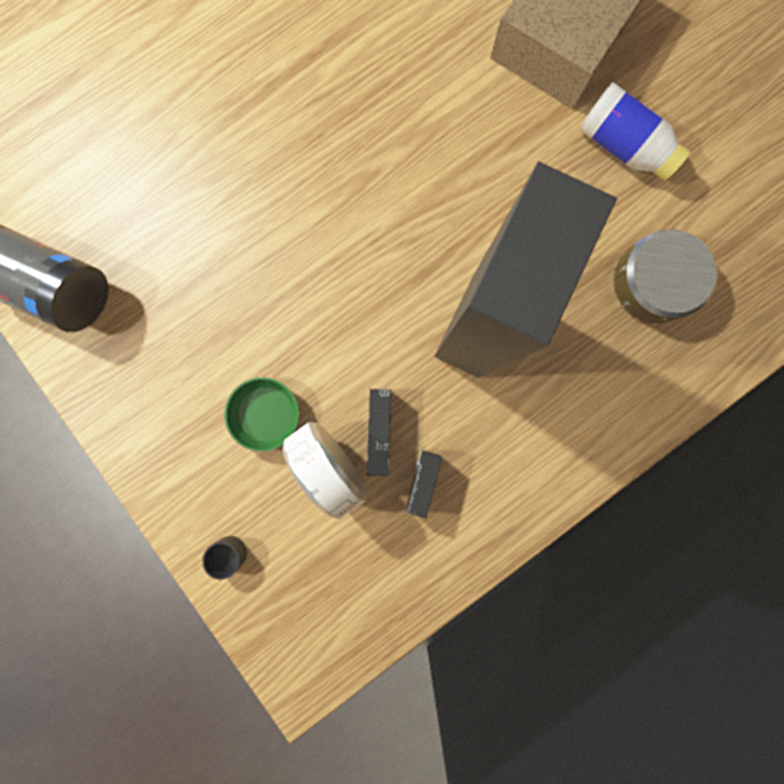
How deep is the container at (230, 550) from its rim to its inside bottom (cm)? 2.0
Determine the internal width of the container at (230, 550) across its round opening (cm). 3.1
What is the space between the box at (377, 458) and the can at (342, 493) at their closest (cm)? 0.8
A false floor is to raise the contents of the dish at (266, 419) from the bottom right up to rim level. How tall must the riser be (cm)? 1.6
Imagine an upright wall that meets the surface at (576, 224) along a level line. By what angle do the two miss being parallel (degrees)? 90
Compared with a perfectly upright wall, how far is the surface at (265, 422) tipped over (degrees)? 90
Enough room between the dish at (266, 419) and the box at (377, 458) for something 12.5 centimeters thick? No
